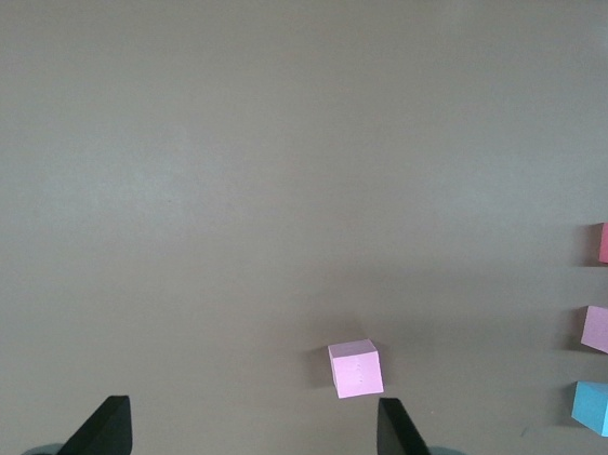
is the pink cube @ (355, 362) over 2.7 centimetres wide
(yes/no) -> Yes.
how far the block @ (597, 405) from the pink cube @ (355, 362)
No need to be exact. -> Just about 37 centimetres.
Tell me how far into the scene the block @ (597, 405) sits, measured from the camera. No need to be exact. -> Approximately 61 centimetres.
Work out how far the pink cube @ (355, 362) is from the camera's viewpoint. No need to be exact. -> I'd estimate 58 centimetres.
